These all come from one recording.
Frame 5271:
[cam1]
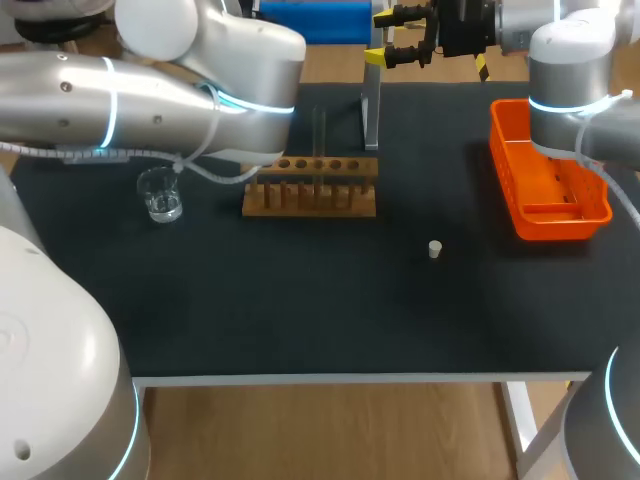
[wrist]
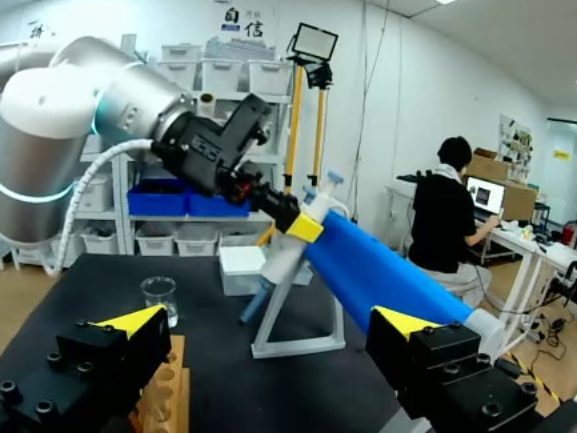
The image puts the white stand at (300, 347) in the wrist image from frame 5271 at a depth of 45 cm.
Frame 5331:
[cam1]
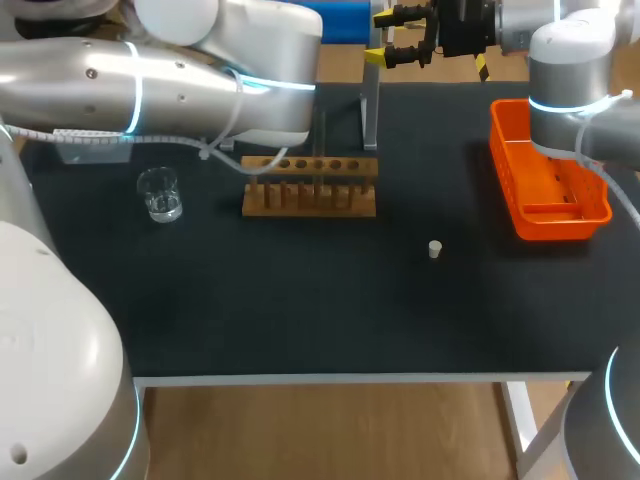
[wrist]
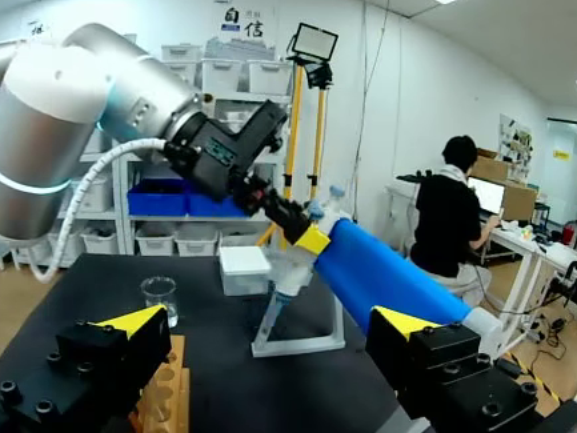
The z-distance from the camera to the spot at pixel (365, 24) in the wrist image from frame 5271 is 225 cm.
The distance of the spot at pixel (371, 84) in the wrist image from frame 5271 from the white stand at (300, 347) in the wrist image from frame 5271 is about 262 cm.
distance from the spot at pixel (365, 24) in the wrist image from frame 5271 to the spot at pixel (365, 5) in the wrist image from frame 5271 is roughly 24 cm
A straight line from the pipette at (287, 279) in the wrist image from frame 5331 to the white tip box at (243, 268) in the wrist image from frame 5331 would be 30 cm long.
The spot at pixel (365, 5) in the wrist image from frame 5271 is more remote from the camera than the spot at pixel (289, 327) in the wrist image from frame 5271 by 167 cm.
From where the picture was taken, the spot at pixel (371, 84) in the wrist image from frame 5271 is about 245 cm away.
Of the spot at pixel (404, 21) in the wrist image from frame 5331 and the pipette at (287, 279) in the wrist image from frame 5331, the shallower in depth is the pipette at (287, 279) in the wrist image from frame 5331.
